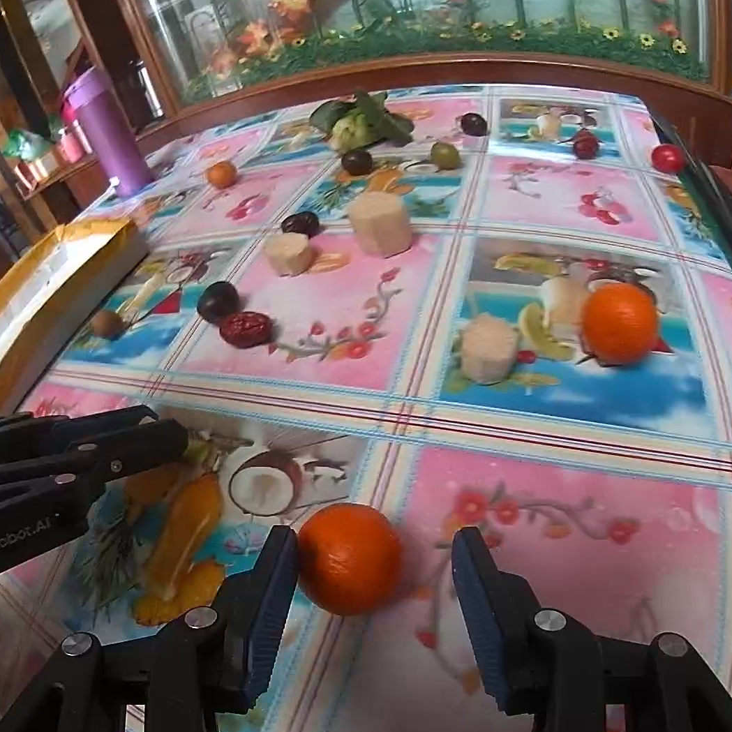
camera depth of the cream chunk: 16 cm
